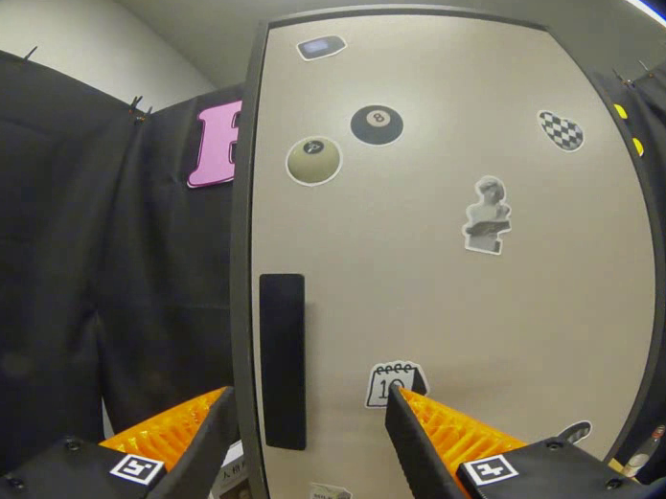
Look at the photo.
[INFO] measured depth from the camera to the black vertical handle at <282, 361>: 20.7 centimetres
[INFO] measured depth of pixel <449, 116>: 22.2 centimetres
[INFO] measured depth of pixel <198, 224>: 83.8 centimetres
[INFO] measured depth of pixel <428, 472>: 7.5 centimetres
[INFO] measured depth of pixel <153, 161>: 94.8 centimetres
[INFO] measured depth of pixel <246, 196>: 24.4 centimetres
